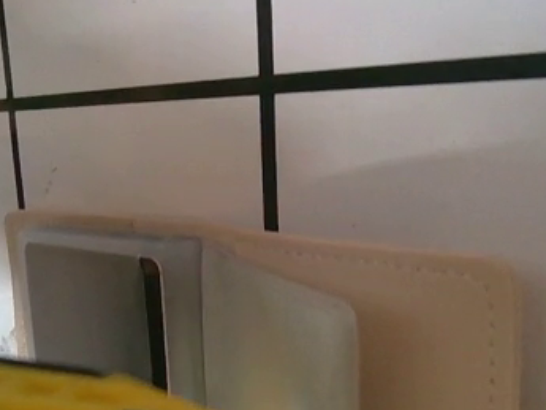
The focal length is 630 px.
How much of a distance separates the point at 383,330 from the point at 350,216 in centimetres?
2.3

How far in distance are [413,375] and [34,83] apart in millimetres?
134

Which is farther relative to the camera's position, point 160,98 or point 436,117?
point 160,98

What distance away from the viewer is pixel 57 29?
6.74 inches

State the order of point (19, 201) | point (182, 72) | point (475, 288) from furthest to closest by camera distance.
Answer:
point (19, 201) → point (182, 72) → point (475, 288)

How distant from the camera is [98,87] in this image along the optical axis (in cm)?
16.3

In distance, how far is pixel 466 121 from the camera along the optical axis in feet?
0.34

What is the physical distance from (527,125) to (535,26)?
0.049 feet

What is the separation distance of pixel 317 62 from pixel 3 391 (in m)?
0.08

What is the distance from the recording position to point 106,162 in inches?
6.52

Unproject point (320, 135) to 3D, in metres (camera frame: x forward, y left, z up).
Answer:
(0.123, -0.009, 0.013)

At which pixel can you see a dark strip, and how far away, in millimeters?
(152, 317), 146 millimeters

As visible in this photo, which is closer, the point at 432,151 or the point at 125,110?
the point at 432,151

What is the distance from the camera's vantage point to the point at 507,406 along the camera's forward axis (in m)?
0.10

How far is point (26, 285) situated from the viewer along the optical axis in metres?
0.18

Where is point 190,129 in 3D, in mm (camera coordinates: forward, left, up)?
(145, 19, 17)

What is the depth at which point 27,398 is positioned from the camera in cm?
10.7

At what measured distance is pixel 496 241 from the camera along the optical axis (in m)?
0.10
